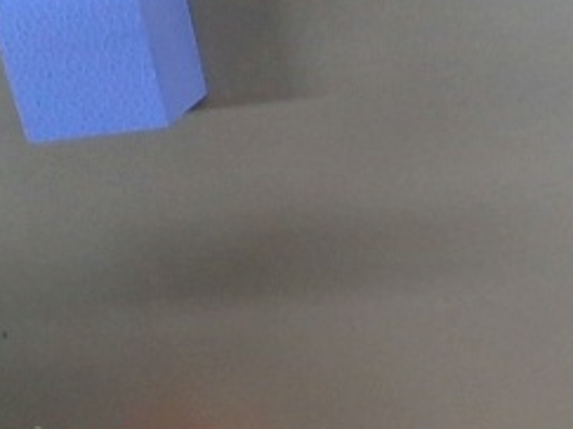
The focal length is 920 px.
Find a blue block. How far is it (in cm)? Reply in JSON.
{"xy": [95, 45], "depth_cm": 34.8}
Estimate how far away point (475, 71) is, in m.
0.40
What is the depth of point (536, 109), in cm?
40.3
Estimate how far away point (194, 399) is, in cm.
48.5
